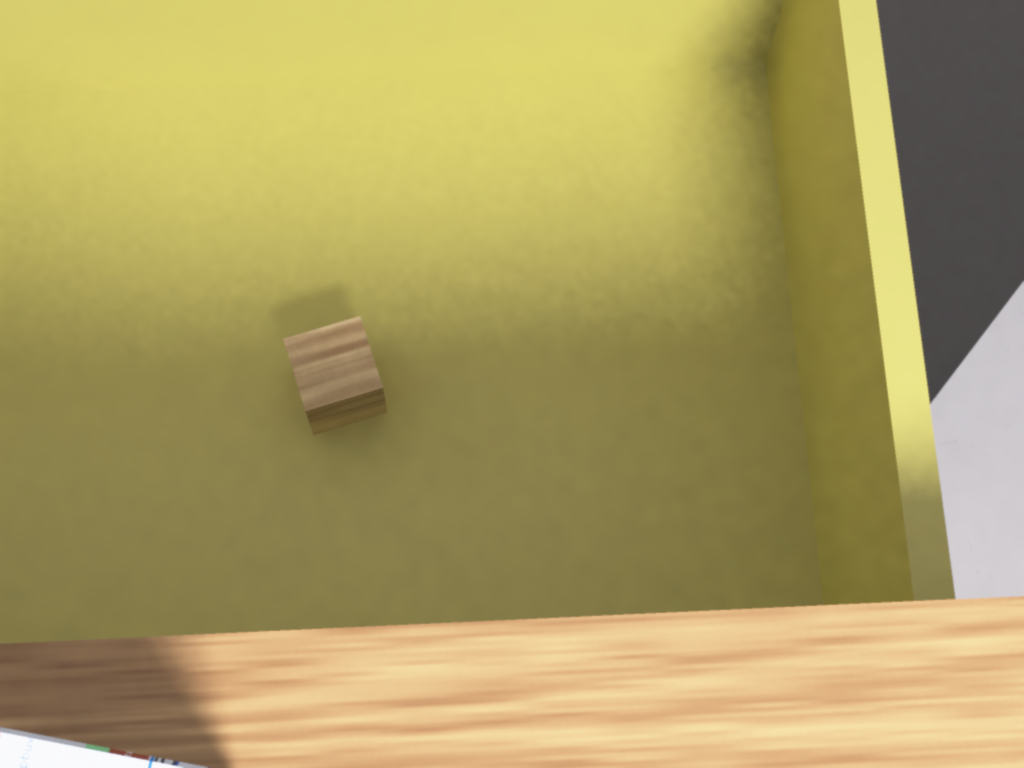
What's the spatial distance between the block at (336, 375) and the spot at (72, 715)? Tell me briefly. Roughly 14.3 cm.
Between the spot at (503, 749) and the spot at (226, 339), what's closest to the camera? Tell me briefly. Closer: the spot at (503, 749)
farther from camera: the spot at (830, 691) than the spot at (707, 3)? no
